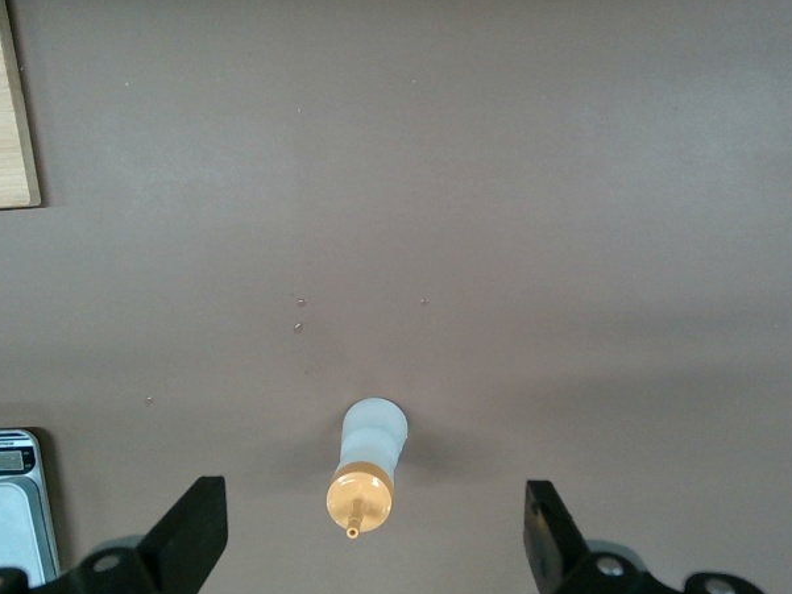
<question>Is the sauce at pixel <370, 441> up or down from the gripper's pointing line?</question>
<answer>It's down in the gripper's frame.</answer>
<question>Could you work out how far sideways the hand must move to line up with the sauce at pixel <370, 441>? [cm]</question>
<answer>Around 2.5 cm to the left.</answer>
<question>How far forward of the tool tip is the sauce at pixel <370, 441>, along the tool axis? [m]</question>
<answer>About 0.296 m along the axis.</answer>
